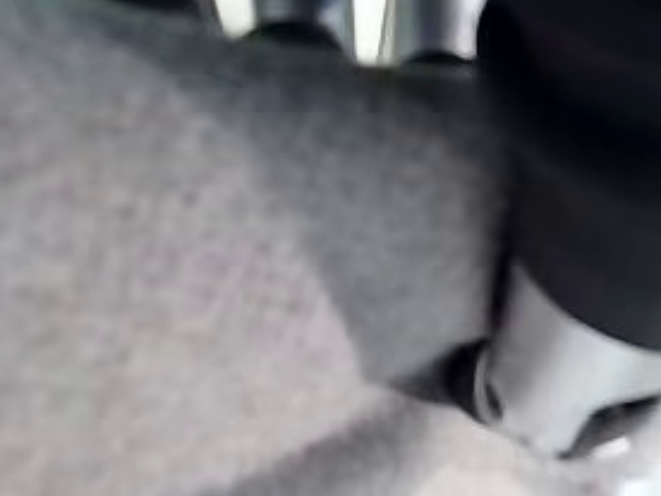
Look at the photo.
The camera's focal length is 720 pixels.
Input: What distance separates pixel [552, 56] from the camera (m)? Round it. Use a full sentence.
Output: Pixel [552, 56] appears at a camera distance of 0.06 meters.
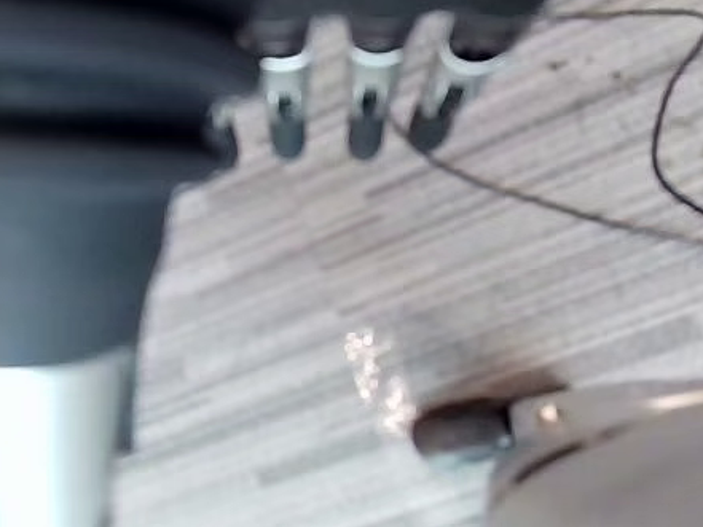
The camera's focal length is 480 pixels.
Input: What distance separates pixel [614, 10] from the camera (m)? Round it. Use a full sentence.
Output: Pixel [614, 10] appears at a camera distance of 0.63 meters.
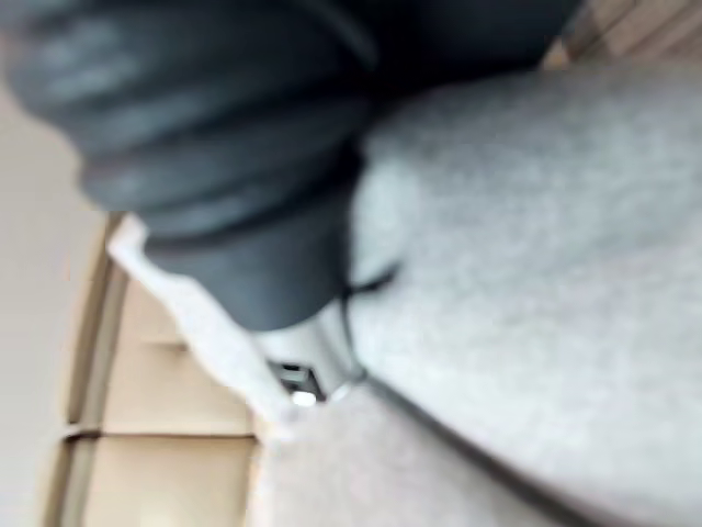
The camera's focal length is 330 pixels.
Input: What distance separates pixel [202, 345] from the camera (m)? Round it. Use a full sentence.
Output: Pixel [202, 345] appears at a camera distance of 0.09 meters.
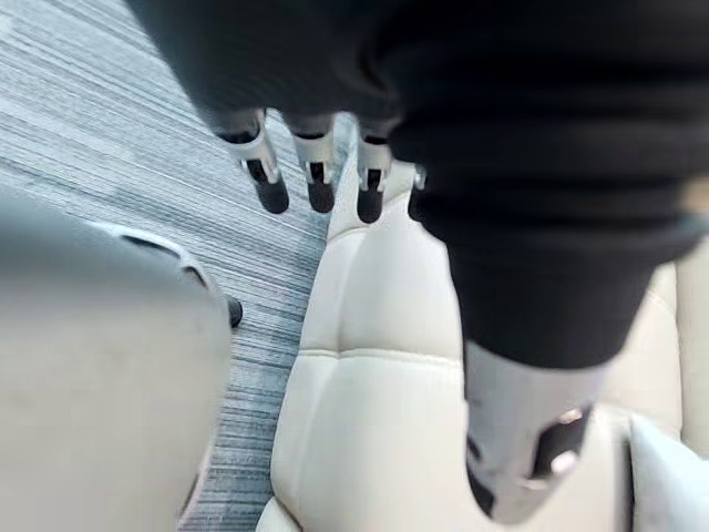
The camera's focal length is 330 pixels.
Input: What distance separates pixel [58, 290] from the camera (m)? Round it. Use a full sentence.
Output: Pixel [58, 290] appears at a camera distance of 0.15 meters.
